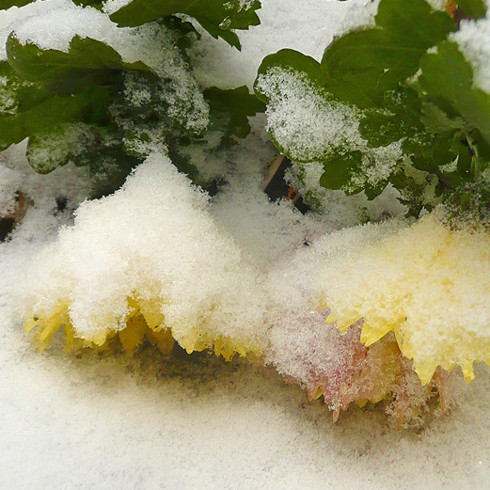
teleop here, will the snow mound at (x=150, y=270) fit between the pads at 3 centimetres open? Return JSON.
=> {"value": false}
